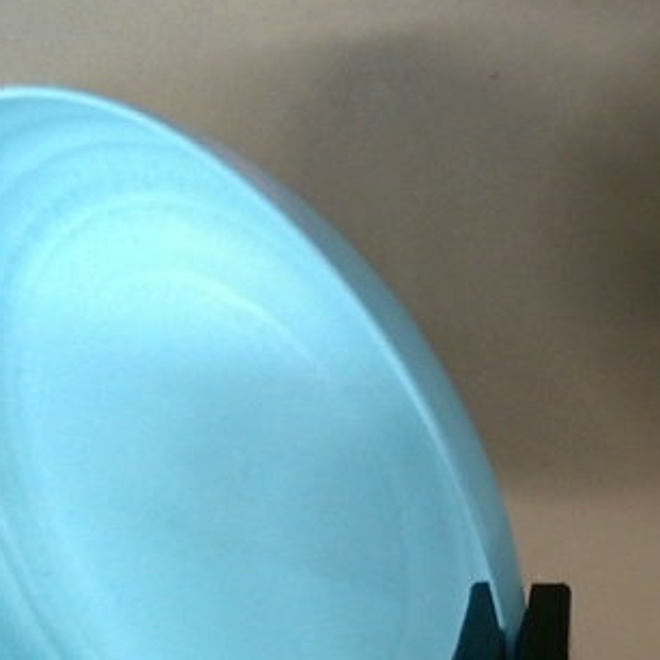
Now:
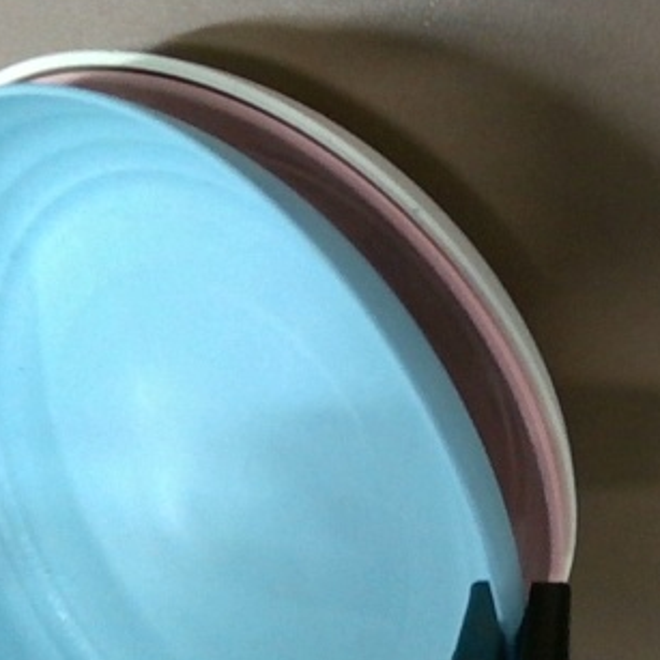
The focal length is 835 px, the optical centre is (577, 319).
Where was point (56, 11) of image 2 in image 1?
[6, 81]
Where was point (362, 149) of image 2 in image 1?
hidden
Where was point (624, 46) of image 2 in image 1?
[219, 138]
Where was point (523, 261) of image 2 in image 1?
hidden
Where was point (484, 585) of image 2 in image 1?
on the gripper
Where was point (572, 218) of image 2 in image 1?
hidden
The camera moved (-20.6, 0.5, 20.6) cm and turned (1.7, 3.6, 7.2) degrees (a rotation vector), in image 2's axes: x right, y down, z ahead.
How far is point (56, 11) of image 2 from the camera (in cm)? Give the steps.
In image 1: (6, 81)
Lens distortion: too large to triangulate
Depth by eye ~ 20.4 cm
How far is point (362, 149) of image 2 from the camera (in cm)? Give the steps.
In image 1: hidden, so can't triangulate
Depth by eye ~ 15.8 cm
